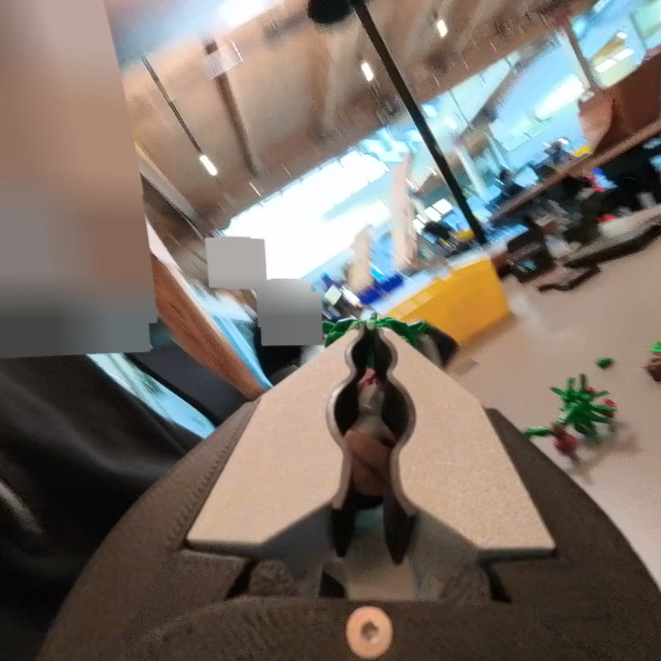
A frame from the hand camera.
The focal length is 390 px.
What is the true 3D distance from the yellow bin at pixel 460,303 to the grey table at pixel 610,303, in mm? 247 mm
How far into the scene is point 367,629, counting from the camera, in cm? 4.8 cm
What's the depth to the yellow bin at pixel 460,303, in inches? 24.7 in
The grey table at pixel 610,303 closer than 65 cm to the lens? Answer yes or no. Yes
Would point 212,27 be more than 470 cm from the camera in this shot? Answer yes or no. No
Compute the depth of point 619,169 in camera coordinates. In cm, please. 199.9 cm
